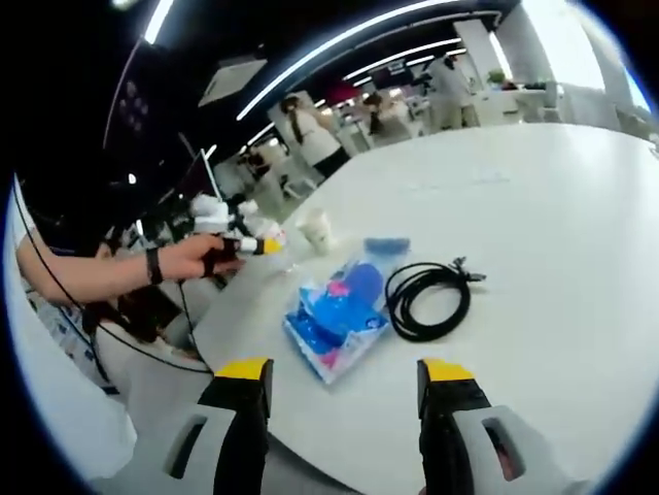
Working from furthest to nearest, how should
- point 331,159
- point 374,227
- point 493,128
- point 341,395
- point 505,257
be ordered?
point 331,159, point 493,128, point 374,227, point 505,257, point 341,395

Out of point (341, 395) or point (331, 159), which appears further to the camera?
point (331, 159)

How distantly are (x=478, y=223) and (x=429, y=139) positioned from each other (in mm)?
694

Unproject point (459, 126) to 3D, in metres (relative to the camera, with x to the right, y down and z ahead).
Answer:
(1.528, -1.659, 2.088)

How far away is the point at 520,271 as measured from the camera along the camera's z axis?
0.211 meters

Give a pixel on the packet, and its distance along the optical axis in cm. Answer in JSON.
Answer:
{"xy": [340, 309], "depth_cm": 28.9}

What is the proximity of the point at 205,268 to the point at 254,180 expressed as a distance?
4.299 meters

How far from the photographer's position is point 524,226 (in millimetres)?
252

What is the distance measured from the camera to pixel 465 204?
36.5 centimetres

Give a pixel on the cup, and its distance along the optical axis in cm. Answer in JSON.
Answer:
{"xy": [317, 231], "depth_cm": 44.0}

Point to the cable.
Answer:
(427, 299)

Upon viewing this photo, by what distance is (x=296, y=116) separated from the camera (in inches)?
69.01

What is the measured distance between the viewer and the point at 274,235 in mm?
436

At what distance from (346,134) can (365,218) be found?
332.5 centimetres

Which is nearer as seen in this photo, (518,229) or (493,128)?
(518,229)

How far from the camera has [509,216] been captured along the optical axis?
28.5cm

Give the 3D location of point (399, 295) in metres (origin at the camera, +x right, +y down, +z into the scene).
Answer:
(0.080, 0.051, 0.280)

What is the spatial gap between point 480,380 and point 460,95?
9.776 ft

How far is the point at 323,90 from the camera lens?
3.074 meters

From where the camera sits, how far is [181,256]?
28.7 cm
